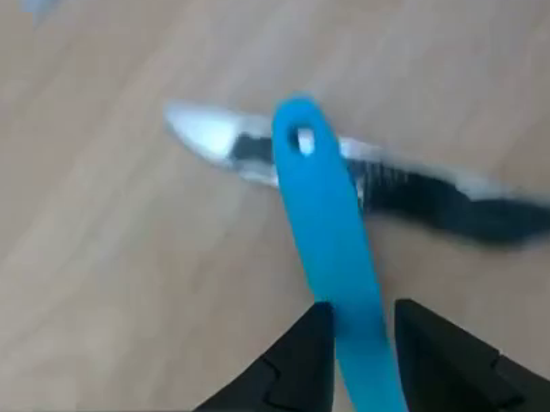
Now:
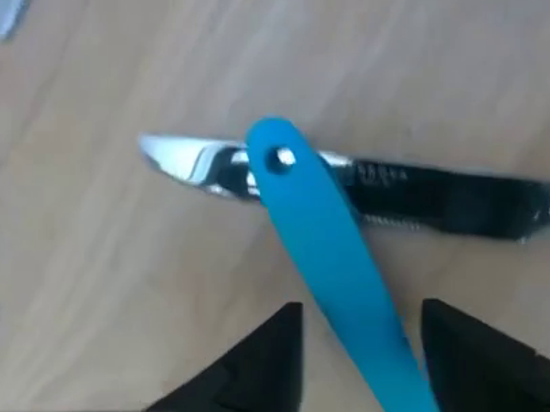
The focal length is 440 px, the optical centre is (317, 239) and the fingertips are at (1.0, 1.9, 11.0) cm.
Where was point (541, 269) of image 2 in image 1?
[518, 275]
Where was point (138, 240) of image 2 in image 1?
[129, 207]
